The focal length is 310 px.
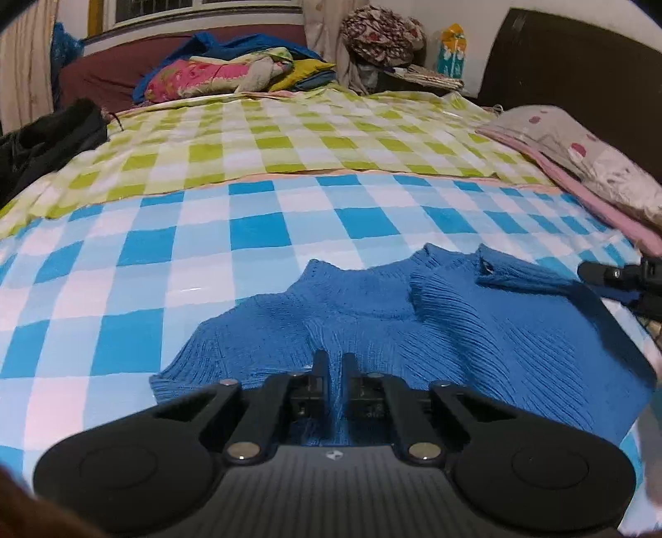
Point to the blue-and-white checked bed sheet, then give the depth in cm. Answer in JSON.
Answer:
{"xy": [124, 257], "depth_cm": 24.1}

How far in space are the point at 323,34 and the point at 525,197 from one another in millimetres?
1675

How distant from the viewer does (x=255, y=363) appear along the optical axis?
0.17 meters

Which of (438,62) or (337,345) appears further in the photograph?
(438,62)

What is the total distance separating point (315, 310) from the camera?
0.20 m

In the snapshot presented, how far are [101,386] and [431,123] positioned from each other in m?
0.83

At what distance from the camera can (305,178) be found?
37.9cm

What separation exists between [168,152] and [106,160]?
140 millimetres

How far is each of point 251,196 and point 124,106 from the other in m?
1.66

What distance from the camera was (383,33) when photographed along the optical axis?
1249mm

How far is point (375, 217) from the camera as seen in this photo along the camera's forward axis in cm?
32.7

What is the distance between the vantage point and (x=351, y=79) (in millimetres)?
1551

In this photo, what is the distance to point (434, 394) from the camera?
90 millimetres

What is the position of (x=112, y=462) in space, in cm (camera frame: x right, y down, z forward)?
(-4.7, 3.7, 4.5)

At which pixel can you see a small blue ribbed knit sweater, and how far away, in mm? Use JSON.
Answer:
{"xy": [372, 315], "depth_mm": 206}

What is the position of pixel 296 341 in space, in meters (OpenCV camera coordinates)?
(-0.023, 0.032, 0.184)

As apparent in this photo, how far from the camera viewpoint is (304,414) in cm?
10.1

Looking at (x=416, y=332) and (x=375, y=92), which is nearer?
(x=416, y=332)

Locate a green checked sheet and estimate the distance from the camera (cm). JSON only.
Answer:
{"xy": [290, 141], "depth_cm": 47.1}
